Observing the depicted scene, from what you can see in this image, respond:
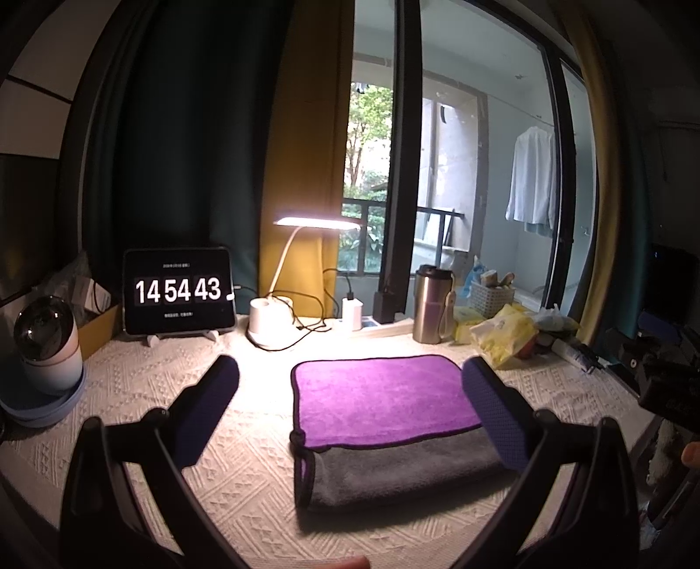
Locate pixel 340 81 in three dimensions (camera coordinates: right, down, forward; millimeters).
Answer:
(-15, -424, 446)

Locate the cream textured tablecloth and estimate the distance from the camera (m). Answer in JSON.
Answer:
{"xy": [254, 473], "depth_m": 0.218}

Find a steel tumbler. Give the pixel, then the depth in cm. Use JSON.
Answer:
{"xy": [431, 304], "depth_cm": 54.2}

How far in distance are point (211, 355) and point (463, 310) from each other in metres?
0.577

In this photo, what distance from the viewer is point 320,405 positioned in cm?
34.5

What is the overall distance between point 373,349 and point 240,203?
414 millimetres

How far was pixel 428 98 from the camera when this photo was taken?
189.3cm

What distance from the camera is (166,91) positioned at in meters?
0.377

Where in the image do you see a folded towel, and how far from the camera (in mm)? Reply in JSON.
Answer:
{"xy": [385, 403], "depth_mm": 356}

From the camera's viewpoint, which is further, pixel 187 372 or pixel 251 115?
pixel 251 115

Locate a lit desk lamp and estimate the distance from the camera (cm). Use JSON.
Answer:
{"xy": [271, 315], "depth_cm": 52.4}

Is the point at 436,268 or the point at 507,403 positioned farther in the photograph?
the point at 436,268

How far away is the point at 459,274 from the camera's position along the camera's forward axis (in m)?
2.360

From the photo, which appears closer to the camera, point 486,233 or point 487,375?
point 487,375

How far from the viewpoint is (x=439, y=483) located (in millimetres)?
199

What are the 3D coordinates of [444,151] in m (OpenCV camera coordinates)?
(1.040, -1.414, 2.503)

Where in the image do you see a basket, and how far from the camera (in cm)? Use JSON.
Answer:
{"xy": [492, 298], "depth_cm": 60.4}

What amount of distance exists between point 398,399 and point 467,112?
106.91 inches

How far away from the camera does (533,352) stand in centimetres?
49.4

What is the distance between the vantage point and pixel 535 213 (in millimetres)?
1537

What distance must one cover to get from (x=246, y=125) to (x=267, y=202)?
17.8 centimetres

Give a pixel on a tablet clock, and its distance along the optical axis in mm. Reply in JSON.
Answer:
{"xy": [177, 291], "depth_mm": 473}

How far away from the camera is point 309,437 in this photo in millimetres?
280
